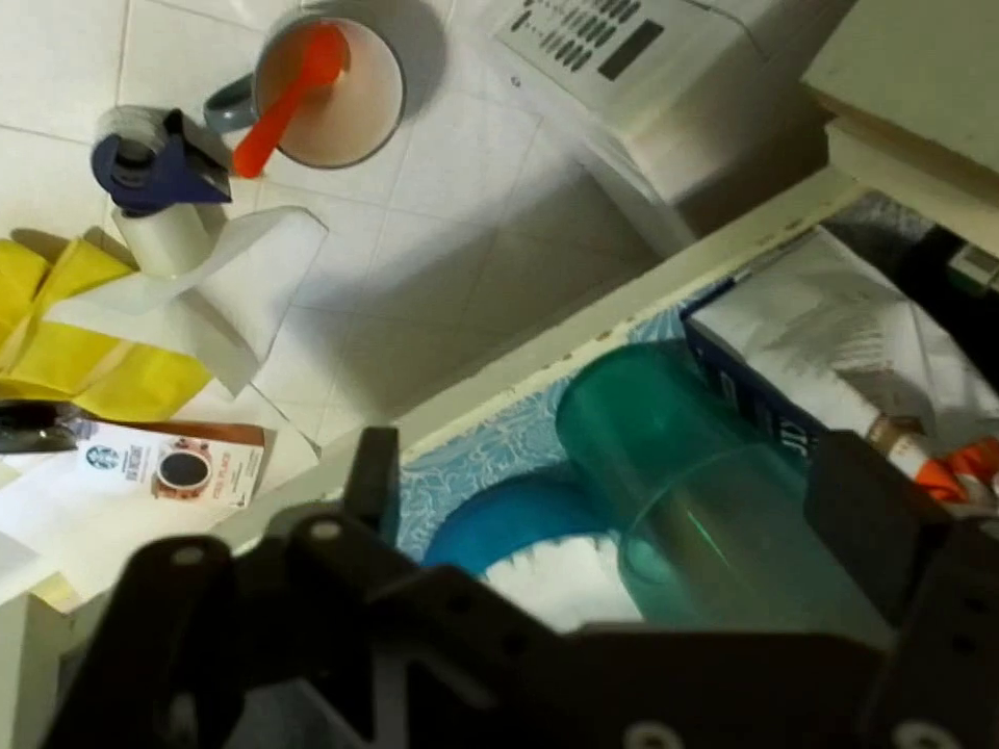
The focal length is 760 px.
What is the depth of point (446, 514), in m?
0.359
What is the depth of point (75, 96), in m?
0.530
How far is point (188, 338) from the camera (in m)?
0.602
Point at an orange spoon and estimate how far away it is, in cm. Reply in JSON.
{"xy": [325, 50], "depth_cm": 52.9}
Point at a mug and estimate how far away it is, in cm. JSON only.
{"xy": [349, 115], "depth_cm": 53.5}
